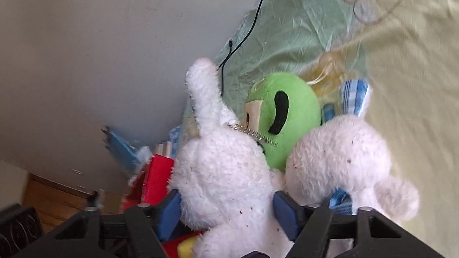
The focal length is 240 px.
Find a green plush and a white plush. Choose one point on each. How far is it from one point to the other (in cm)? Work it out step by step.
Green plush: pixel (281, 106), depth ≈ 17.8 cm
White plush: pixel (225, 184), depth ≈ 13.2 cm
Offset in the image plane ≈ 6.3 cm
Depth offset = 17.8 - 13.2 = 4.6 cm
Total distance = sqrt(offset in the image plane^2 + depth offset^2) = sqrt(6.3^2 + 4.6^2) = 7.8 cm
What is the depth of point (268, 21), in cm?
42.6
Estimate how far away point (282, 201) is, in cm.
11.6
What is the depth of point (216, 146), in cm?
13.5
